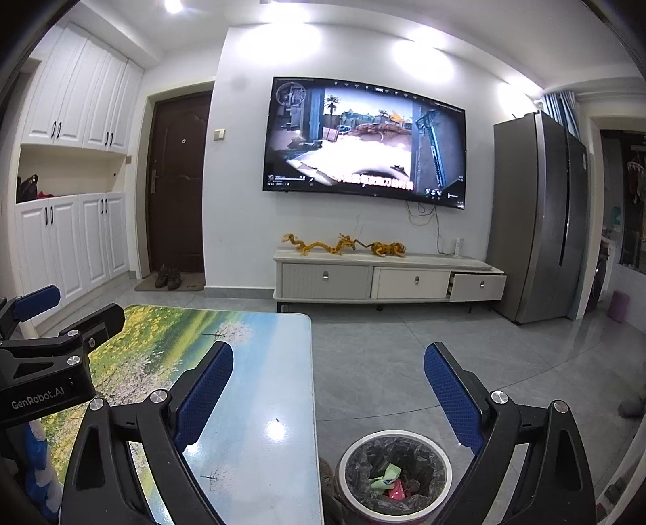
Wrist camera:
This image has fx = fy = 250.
**Question:** Out of the round trash bin at pixel 347,456 and the table at pixel 258,424, which one is the farther away?
**Answer:** The round trash bin, I'd say.

**Question:** Which is more close to camera, the TV cabinet at pixel 384,278 or the green wrapper at pixel 385,476?
**Answer:** Should be the green wrapper.

**Question:** Say how far the wall-mounted television at pixel 363,141 is from the round trash bin at pixel 347,456. In metres, please.
**Answer:** My estimate is 1.7 meters.

**Question:** Give me the range from the camera to the wall-mounted television at pixel 363,141. In metres, please.
**Answer:** About 1.5 meters from the camera.

**Question:** How far is it from pixel 475,411 over to the TV cabinet at pixel 384,278? In metres, please.
**Answer:** It comes to 1.6 meters.

**Question:** What is the distance between the camera and the refrigerator at pixel 536,217? In metres, please.
**Answer:** Looks like 1.3 meters.

